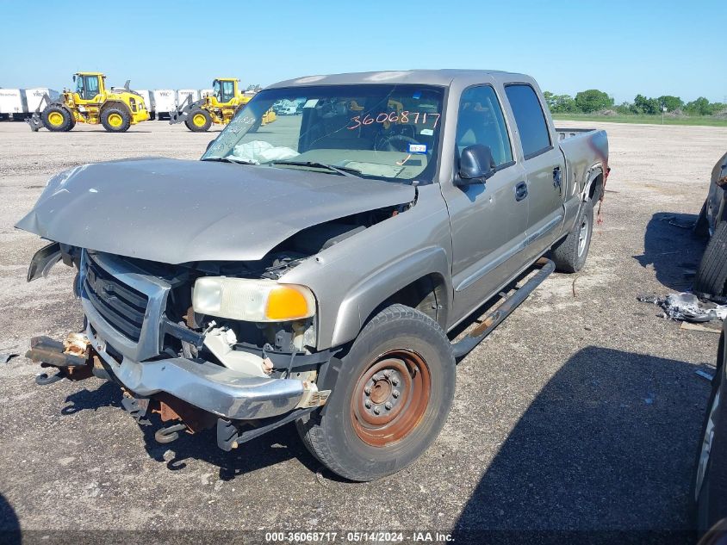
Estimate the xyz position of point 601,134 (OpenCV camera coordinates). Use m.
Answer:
(2.74, -1.59, 6.35)

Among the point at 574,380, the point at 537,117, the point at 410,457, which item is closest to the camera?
the point at 410,457

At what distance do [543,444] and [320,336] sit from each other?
5.26 ft

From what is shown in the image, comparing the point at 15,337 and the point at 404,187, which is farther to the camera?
the point at 15,337

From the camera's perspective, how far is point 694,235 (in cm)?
764

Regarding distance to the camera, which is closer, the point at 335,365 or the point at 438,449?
the point at 335,365

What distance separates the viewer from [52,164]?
14585 millimetres

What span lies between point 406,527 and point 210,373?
3.75ft

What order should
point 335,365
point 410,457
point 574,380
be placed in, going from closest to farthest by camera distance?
point 335,365
point 410,457
point 574,380

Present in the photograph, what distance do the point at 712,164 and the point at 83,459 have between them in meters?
18.5

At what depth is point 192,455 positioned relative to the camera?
3.03 m

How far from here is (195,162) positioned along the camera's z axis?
139 inches

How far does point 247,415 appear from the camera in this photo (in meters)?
2.12

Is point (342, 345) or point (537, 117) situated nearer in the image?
point (342, 345)

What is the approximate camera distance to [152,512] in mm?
2593

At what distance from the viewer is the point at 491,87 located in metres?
4.00

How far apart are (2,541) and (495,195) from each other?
3.20 meters

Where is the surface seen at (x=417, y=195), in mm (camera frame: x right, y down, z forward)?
(288, -415, 2951)

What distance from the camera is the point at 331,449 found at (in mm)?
2512

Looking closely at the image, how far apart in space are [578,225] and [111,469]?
4799 millimetres

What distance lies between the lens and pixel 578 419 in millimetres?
3325

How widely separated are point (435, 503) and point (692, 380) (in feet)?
7.38

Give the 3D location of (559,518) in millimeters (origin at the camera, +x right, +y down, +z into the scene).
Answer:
(905, 1138, 2544)
